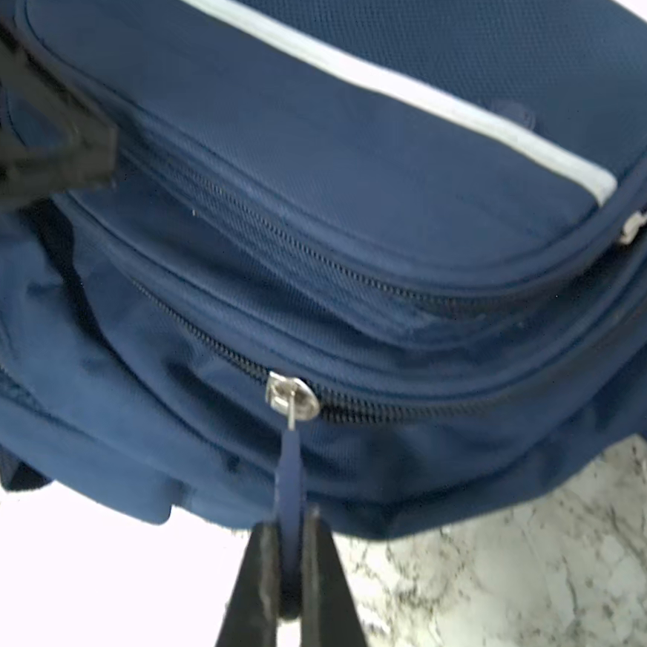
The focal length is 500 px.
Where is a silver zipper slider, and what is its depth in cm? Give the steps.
Pixel: (291, 398)
Opposite edges: (269, 374), (310, 419)
Apparent span = √((310 - 269)² + (419 - 374)²) = 61 px
Real span ≈ 1.6 cm
Distance from the camera = focal length × real span / apparent span = 500 × 1.6 / 61 = 13.1 cm
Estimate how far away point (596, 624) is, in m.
0.16
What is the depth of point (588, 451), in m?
0.16
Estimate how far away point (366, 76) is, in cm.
14.6
